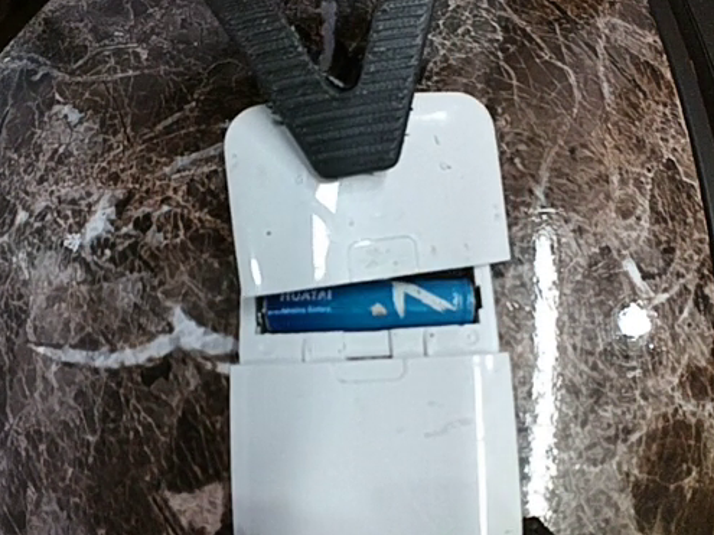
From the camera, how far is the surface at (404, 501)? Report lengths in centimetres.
Somewhere near 8.1cm.
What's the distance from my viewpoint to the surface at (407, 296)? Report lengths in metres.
0.095m or so.
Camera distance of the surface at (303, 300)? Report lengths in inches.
Around 3.8in.
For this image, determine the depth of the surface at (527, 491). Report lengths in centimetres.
It's about 9.6cm away.
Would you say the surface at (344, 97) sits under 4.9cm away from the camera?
no
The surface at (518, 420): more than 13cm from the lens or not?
no
